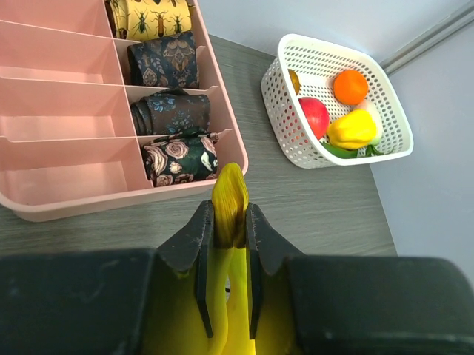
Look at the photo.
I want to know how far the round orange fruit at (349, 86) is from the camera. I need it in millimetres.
I'd say 617 mm.

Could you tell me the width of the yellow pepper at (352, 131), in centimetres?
Just about 9 cm.

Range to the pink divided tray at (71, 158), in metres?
Estimated at 0.29 m.

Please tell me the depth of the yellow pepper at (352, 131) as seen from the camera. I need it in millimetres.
Close to 541 mm.

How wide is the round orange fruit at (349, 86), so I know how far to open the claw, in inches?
I'd estimate 3 in.

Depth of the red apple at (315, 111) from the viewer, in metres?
0.46 m or so.

